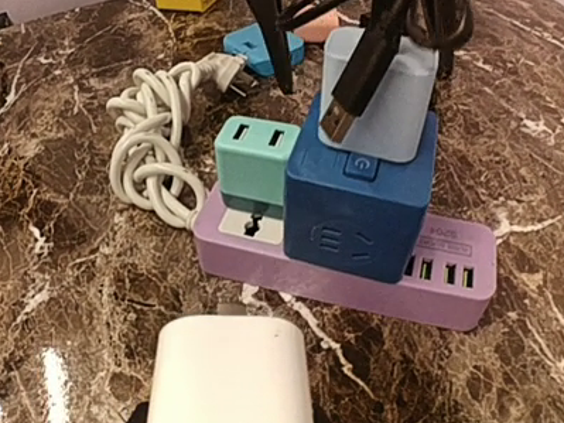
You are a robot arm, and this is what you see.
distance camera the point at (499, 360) ~23 centimeters
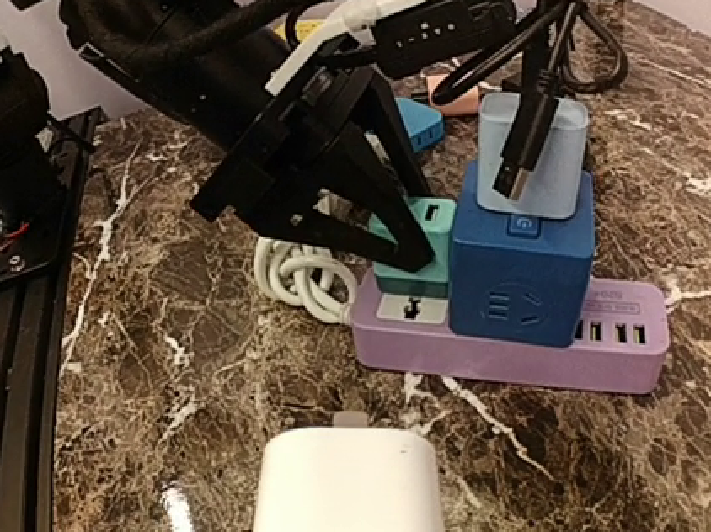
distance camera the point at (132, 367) ~33 centimeters
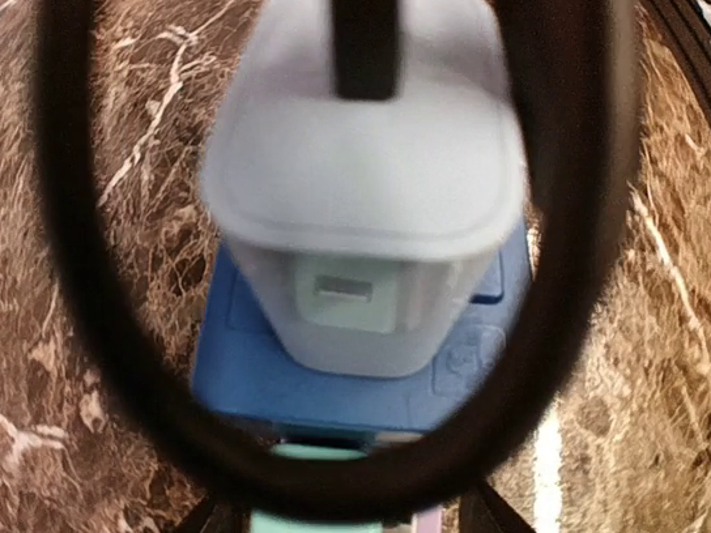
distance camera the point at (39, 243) ~18 centimeters
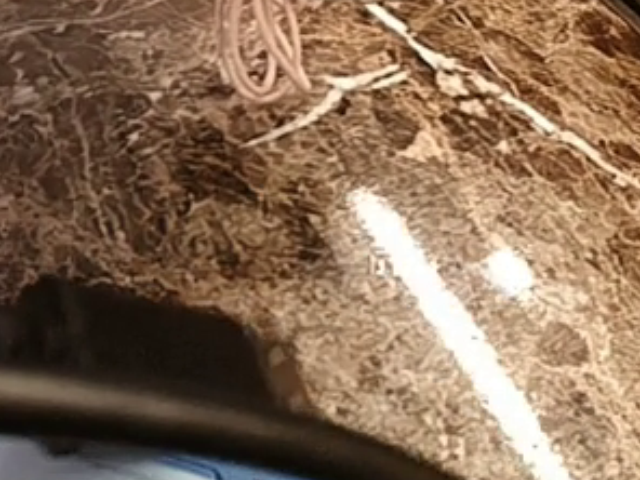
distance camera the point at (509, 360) ~22 centimeters
